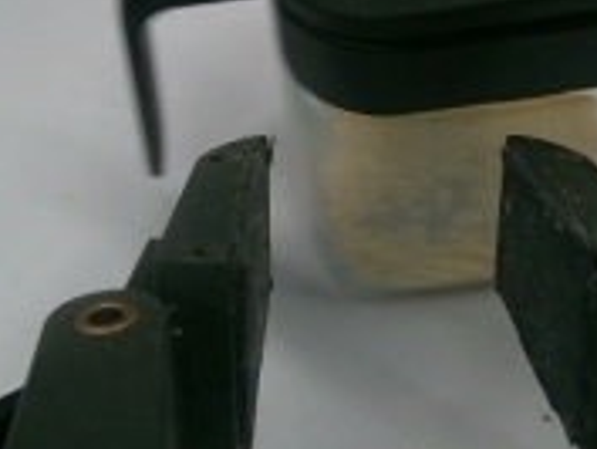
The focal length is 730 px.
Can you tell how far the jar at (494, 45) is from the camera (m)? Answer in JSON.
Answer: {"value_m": 0.097}
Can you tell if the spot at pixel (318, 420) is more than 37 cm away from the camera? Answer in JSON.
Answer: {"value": false}
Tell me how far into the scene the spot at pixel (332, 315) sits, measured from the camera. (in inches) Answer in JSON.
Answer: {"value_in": 6.5}
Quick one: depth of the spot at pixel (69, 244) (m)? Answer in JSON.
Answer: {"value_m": 0.181}
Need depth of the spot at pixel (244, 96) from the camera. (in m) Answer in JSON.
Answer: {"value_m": 0.199}
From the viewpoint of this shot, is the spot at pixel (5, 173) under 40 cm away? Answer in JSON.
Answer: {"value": true}
